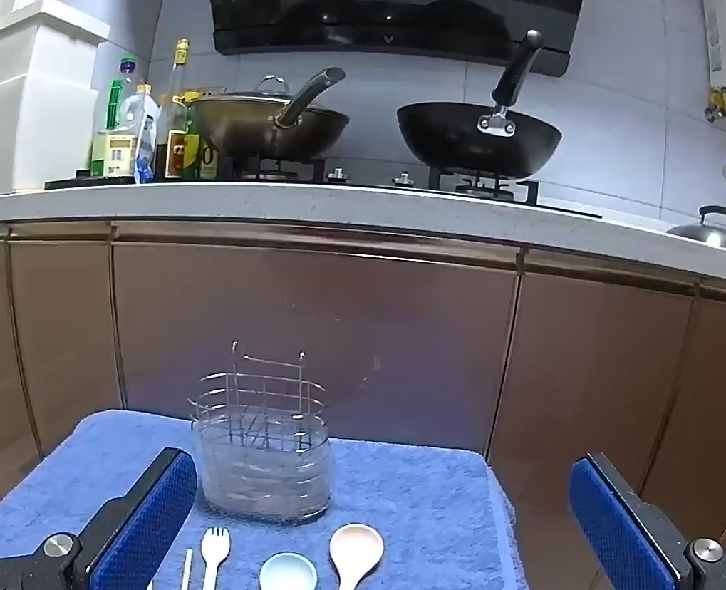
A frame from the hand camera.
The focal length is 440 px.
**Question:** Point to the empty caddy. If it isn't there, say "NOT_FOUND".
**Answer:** <265, 453>

